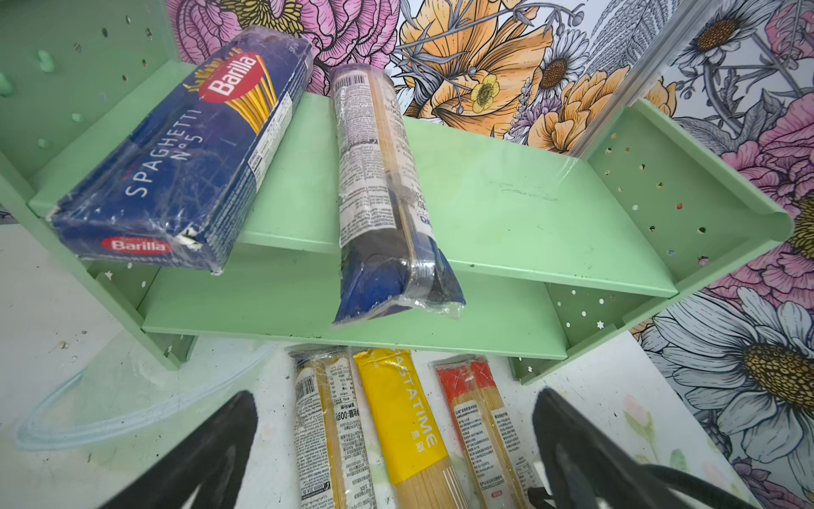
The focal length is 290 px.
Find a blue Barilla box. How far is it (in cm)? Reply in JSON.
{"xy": [189, 154], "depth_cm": 15.1}
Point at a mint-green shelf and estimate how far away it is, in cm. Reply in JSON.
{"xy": [507, 198], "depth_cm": 28.3}
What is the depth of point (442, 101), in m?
0.521
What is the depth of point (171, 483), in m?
0.061
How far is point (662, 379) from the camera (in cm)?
55.1
